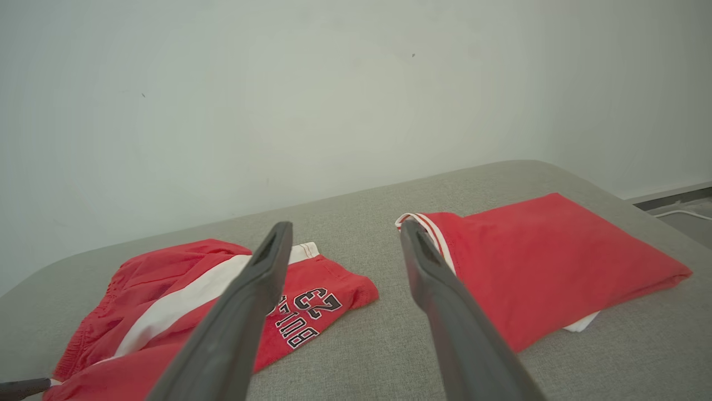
Next: the spot at (254, 131) or the shorts at (184, 301), which is closer to the camera?
(a) the shorts at (184, 301) (b) the spot at (254, 131)
Answer: a
Next: the spot at (187, 184) or the spot at (101, 375), which is closer to the camera?
(a) the spot at (101, 375) (b) the spot at (187, 184)
Answer: a
Next: the folded red garment at (528, 268) or the spot at (192, 69), which is closer to the camera?
(a) the folded red garment at (528, 268) (b) the spot at (192, 69)
Answer: a
Next: the spot at (290, 213) or the spot at (593, 145), which is closer to the camera?
(a) the spot at (290, 213) (b) the spot at (593, 145)
Answer: a
What depth would a depth sensor at the camera report for the spot at (346, 340)?
(a) 135 millimetres (b) 242 millimetres
Answer: b
Distance, the shorts at (184, 301) to the folded red garment at (528, 268)?
(a) 322 millimetres (b) 73 millimetres (c) 154 millimetres
Answer: a
